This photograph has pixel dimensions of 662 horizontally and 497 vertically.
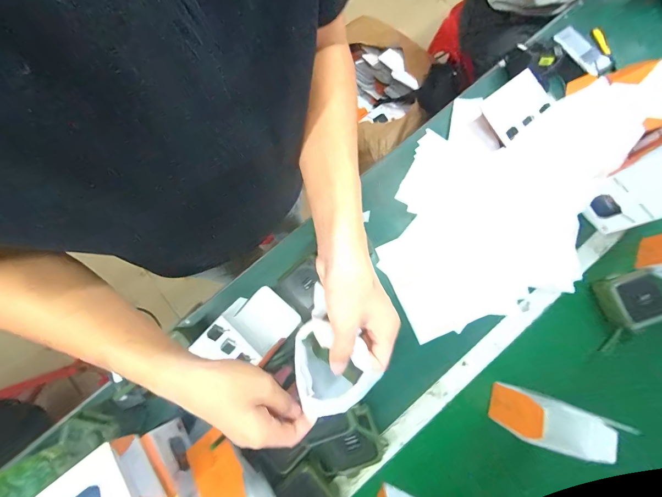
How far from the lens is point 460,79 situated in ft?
3.50

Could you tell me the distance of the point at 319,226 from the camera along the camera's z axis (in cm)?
32.8

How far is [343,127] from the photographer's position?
1.026 feet

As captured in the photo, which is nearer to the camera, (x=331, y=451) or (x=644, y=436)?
(x=331, y=451)

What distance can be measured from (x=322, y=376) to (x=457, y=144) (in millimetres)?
604

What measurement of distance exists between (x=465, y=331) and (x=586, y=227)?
334 mm

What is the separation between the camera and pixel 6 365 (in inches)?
59.89

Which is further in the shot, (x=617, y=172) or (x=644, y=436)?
(x=644, y=436)

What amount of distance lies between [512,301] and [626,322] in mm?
180

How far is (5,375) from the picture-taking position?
148.3cm

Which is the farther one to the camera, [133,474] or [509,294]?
[509,294]

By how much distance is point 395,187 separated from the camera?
0.66 meters

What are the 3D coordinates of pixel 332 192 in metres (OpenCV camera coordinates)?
(0.002, -0.058, 0.317)

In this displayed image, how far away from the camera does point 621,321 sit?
554 millimetres

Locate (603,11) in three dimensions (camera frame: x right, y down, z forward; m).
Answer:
(0.753, -0.654, 0.854)

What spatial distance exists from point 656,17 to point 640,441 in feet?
3.22

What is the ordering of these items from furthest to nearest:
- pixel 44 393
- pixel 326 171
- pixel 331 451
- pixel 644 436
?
pixel 44 393 → pixel 644 436 → pixel 331 451 → pixel 326 171

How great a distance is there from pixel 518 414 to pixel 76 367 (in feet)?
5.14

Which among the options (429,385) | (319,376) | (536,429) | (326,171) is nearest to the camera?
(326,171)

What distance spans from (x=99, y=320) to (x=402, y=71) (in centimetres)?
120.5

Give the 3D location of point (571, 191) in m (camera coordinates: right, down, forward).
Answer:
(0.456, -0.108, 0.587)

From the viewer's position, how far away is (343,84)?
0.31 meters

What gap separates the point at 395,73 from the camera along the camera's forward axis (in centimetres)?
113.5
